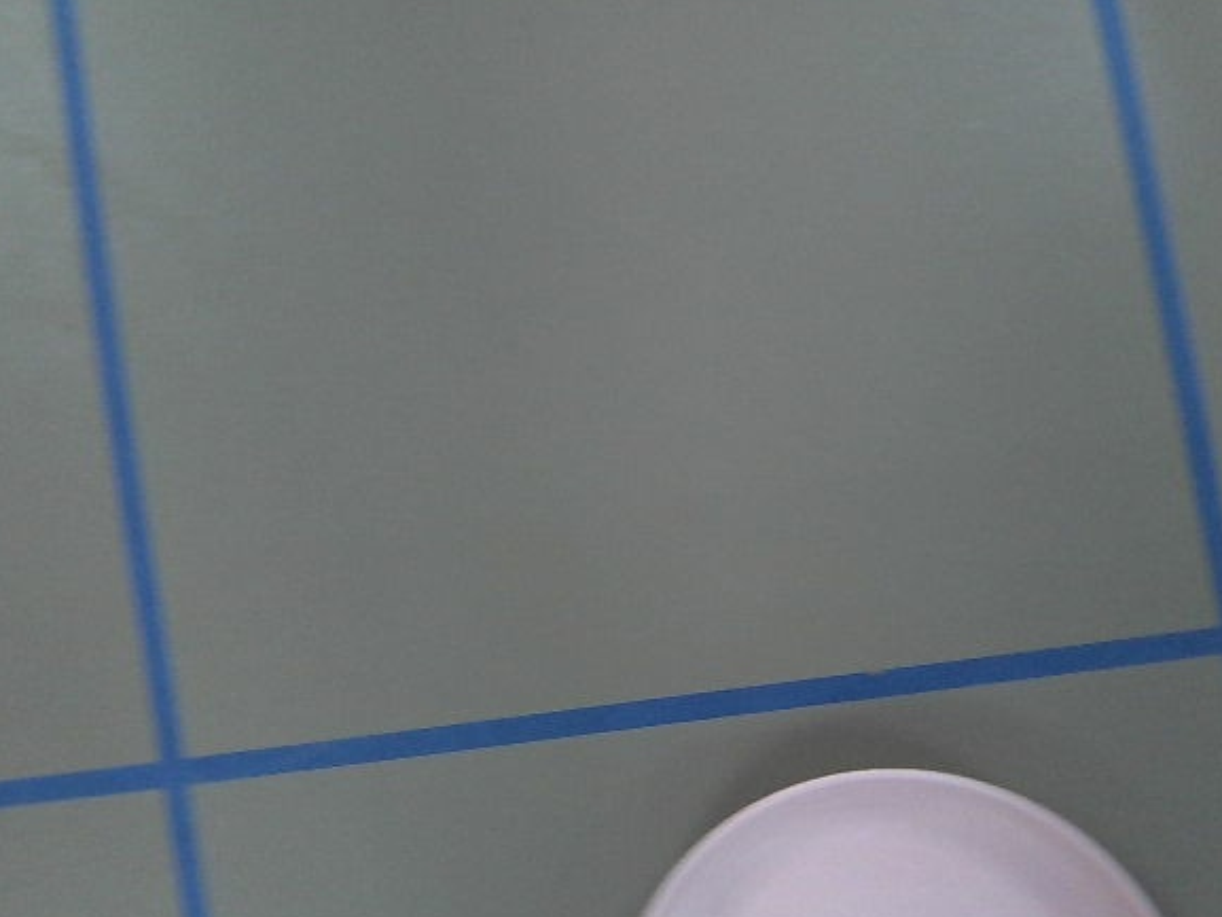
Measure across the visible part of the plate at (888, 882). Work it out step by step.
Physical span ≈ 17.7 cm
Edges: (663, 883), (1136, 883)
Span in pixels = 1136 - 663 = 473 px
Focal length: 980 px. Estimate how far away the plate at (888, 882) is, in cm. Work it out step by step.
Depth = focal length · physical span / span in pixels = 980 · 17.7 / 473 = 36.7 cm
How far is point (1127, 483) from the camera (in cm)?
38.2
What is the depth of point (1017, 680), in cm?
38.0
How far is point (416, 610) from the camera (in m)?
0.389
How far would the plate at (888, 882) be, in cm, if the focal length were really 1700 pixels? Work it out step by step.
Depth = focal length · physical span / span in pixels = 1700 · 17.7 / 473 = 63.6 cm
